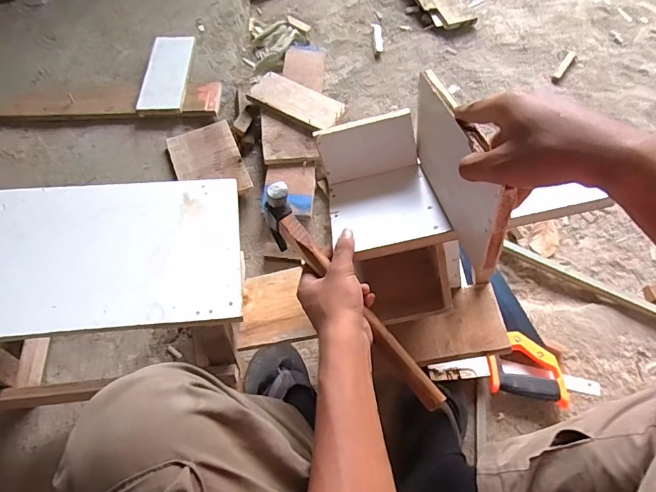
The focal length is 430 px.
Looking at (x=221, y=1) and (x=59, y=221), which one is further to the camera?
(x=221, y=1)

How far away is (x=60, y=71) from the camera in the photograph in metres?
1.14

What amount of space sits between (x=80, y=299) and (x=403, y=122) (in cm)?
45.7

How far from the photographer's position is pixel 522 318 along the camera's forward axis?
2.627 feet

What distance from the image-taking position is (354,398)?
354mm

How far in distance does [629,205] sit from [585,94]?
100.2 centimetres

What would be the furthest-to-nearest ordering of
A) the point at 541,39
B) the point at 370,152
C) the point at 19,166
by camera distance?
the point at 541,39, the point at 19,166, the point at 370,152

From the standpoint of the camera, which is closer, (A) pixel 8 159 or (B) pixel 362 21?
(A) pixel 8 159

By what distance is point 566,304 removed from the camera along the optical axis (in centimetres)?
83.2

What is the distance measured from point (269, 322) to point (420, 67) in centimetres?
87.8

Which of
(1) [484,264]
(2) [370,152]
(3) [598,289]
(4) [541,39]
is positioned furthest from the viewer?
(4) [541,39]

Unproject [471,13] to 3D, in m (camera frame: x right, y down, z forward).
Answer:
(0.411, -0.667, 1.237)

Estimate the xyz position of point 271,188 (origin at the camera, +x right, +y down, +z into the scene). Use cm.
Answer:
(-6.1, -6.3, 46.8)

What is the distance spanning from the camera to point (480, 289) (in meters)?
0.70

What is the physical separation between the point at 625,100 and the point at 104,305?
4.122 ft

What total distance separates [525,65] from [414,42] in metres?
0.31

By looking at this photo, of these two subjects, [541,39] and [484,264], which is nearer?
[484,264]

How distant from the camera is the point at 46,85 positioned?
1.10m

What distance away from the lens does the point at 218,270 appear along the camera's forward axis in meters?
0.58

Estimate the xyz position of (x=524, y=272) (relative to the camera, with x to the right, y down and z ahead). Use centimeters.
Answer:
(39.9, 5.4, 87.8)

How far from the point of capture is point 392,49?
1204mm

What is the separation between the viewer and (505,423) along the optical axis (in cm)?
72.3

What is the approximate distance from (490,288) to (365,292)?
0.34 metres
